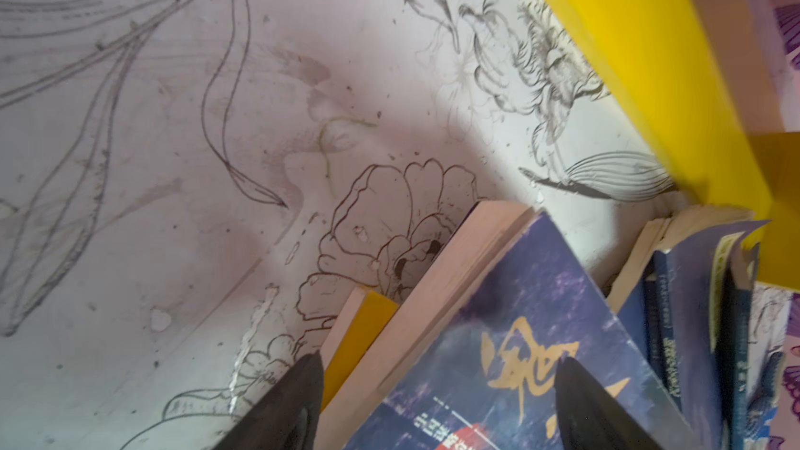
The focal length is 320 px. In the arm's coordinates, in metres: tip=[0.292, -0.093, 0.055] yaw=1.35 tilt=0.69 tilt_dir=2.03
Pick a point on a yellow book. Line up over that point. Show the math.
Yellow book: at (368, 310)
Spot straight below the gripper: (420, 364)
Gap right in the image ≈ -0.007 m
Gap up in the image ≈ 0.009 m
Image right, in the arm's axes = (cos(yaw), sin(yaw)) = (cos(1.35), sin(1.35)) = (0.219, 0.976)
Image up, in the arm's axes = (-sin(yaw), cos(yaw)) = (-0.976, 0.219)
Move = gap right × image right + gap up × image up = -0.007 × (0.219, 0.976) + 0.009 × (-0.976, 0.219) = (-0.010, -0.005) m
New position = tip + move = (0.292, -0.093) + (-0.010, -0.005) = (0.282, -0.098) m
Distance to move = √((-0.010)² + (-0.005)²) = 0.011 m
Lined up already (within 0.02 m)? 0.011 < 0.02, so yes
